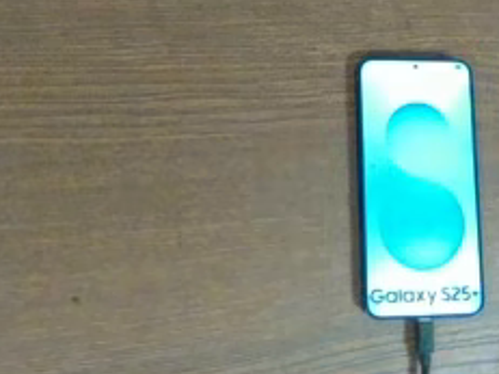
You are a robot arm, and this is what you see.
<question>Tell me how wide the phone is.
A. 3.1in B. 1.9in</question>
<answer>A</answer>
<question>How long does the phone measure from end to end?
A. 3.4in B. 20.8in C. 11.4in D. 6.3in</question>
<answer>D</answer>
